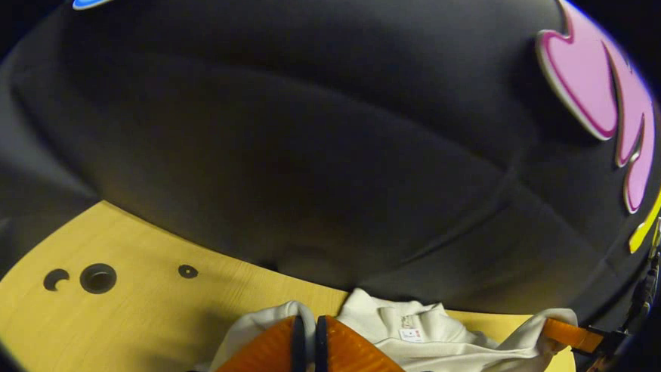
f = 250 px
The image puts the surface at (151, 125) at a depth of 15.1 cm.
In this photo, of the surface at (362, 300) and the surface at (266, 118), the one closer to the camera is the surface at (266, 118).
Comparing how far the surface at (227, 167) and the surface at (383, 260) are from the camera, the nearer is the surface at (227, 167).
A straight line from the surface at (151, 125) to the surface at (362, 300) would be 32.5 cm long.
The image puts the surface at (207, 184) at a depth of 18.8 cm.
